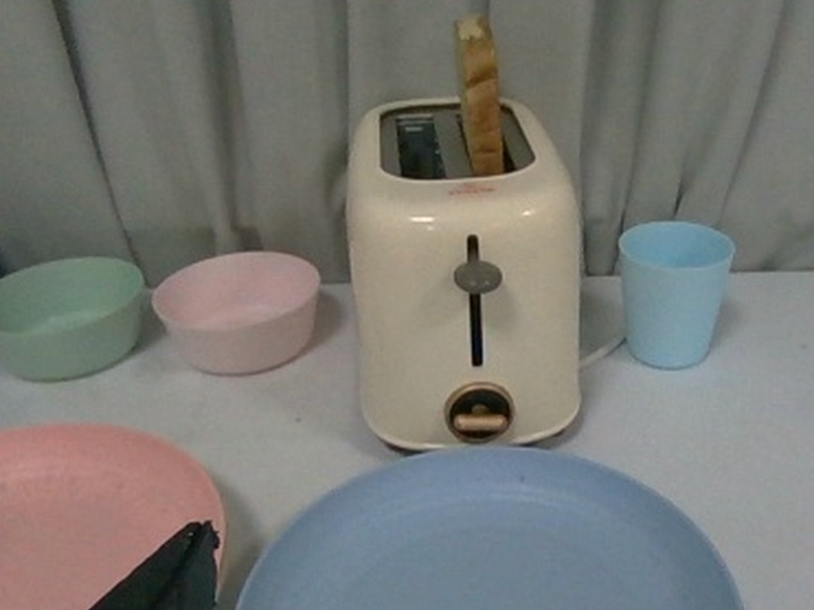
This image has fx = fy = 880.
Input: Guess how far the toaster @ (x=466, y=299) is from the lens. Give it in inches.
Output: 18.3 inches
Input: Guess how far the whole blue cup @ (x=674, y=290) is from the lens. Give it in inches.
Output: 22.2 inches
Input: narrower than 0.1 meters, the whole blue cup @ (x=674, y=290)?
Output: yes
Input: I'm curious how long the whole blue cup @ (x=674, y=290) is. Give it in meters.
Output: 0.103 meters
